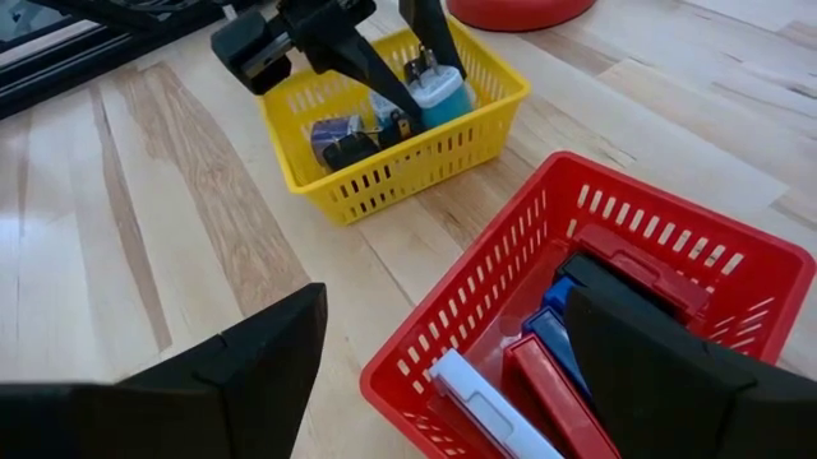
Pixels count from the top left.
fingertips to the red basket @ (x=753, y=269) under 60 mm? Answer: No
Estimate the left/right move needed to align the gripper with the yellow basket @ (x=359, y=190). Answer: 41 mm left
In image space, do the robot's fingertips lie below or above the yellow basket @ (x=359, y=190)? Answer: Below
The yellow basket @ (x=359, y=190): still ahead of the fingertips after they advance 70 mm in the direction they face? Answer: Yes
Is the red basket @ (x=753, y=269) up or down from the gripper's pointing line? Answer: Down
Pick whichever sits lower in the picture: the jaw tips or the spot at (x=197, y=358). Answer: The spot at (x=197, y=358)
